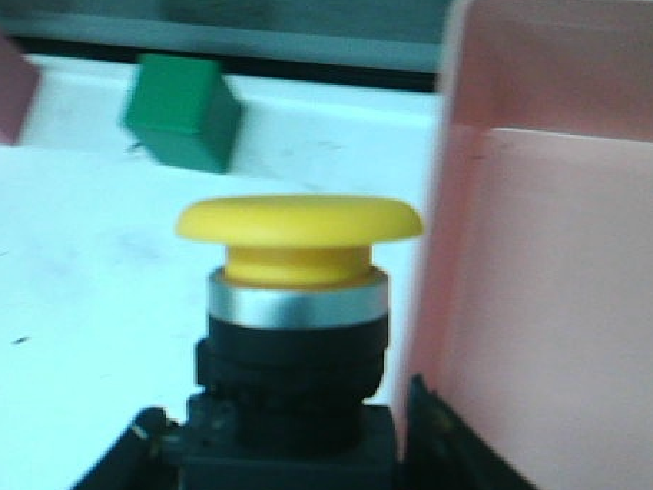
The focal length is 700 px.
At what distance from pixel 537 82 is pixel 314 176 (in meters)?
0.128

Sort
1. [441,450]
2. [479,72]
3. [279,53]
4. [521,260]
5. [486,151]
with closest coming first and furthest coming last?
[441,450]
[479,72]
[521,260]
[486,151]
[279,53]

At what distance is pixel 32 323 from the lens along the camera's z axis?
40.6 centimetres

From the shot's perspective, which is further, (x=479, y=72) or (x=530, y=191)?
(x=530, y=191)

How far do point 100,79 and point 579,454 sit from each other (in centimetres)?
35.7

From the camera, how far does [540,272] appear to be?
14.04 inches

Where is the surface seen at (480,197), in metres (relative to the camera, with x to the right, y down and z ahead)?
(0.080, -0.025, 0.376)

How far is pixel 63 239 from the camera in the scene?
16.59 inches

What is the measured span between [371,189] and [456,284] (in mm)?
74

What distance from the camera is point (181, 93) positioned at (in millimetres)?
381

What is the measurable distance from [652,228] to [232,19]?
0.774 ft

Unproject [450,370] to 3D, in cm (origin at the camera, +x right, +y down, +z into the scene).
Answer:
(6.0, 6.1, 34.7)

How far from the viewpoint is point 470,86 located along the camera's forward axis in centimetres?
32.4

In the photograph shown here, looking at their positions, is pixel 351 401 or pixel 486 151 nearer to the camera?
pixel 351 401

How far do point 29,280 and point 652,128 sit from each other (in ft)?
1.148

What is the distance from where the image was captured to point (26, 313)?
409 mm

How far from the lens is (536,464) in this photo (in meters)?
0.326

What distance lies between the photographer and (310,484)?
0.290 ft

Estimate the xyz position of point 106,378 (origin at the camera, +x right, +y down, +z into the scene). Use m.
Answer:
(-0.122, 0.075, 0.385)

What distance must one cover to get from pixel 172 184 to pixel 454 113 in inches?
7.44

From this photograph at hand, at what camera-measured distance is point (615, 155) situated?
1.218 ft

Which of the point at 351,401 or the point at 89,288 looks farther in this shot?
the point at 89,288

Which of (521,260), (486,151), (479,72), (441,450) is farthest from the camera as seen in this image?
(486,151)
